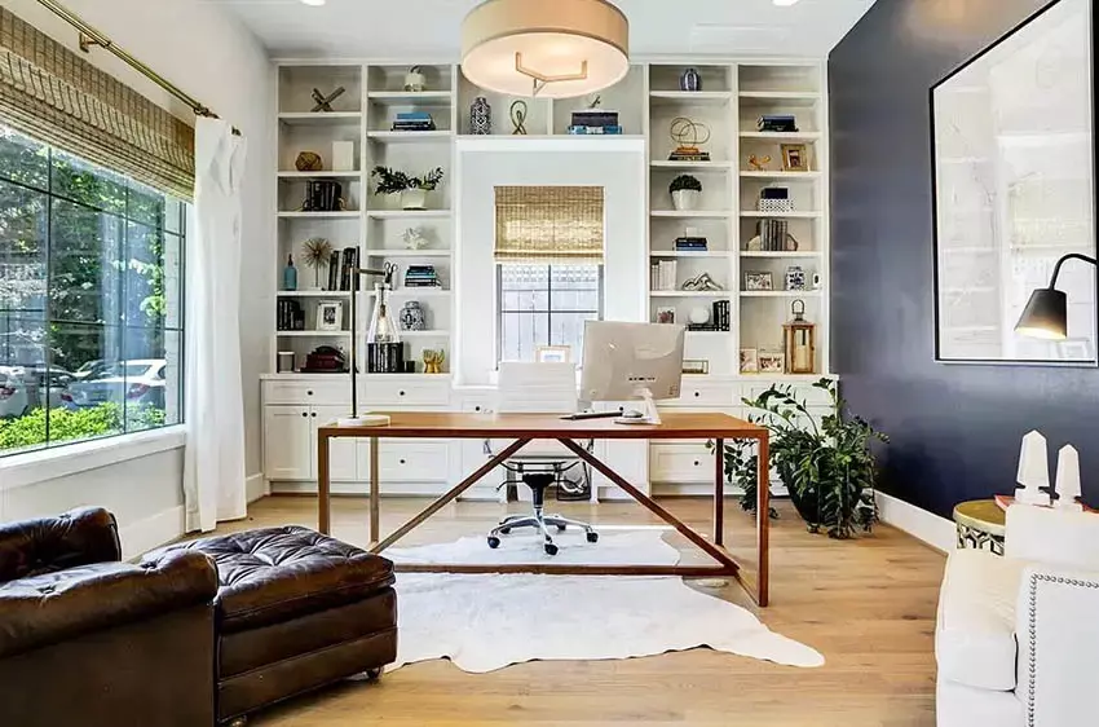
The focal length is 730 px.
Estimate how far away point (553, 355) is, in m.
5.352
